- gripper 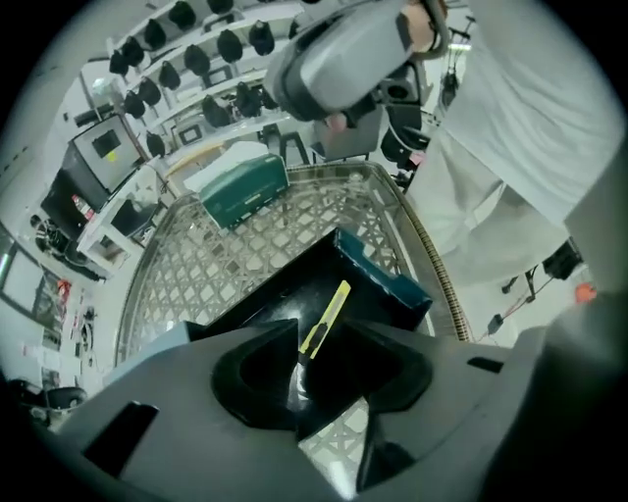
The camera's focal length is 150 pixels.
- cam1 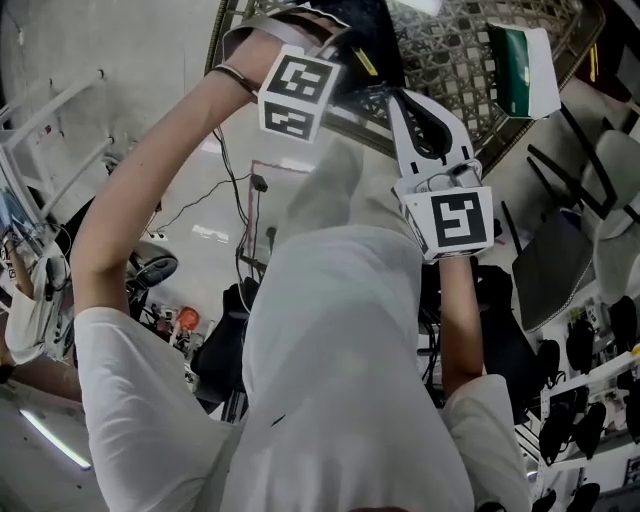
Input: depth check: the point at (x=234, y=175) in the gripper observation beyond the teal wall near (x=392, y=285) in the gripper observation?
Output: Yes.
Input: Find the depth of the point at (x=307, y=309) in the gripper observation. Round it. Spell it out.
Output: Seventeen centimetres.
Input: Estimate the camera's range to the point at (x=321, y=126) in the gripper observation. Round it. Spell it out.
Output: Sixty-eight centimetres.
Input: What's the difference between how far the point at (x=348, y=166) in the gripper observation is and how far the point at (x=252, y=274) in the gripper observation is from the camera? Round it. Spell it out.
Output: Thirteen centimetres.
